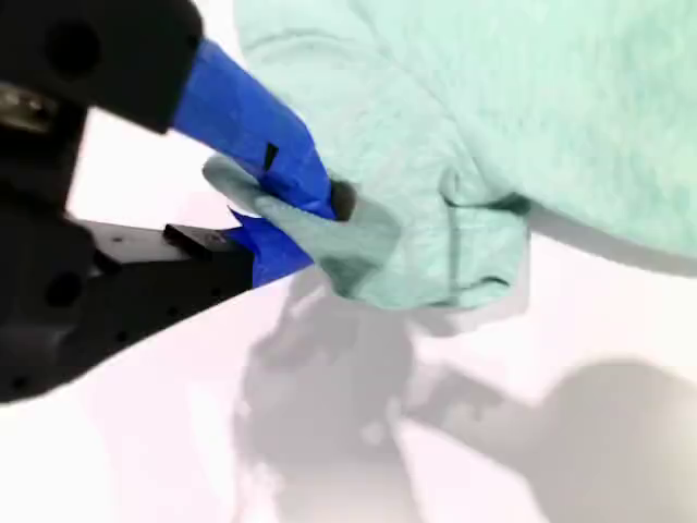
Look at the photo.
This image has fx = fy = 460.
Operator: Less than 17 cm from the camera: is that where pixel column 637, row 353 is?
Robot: yes
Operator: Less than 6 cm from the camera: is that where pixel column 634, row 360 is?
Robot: no
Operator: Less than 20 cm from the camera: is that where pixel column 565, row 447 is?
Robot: yes
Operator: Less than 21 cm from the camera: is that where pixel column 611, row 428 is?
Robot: yes
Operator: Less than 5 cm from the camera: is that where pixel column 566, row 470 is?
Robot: no
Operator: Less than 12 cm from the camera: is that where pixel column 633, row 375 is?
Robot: yes
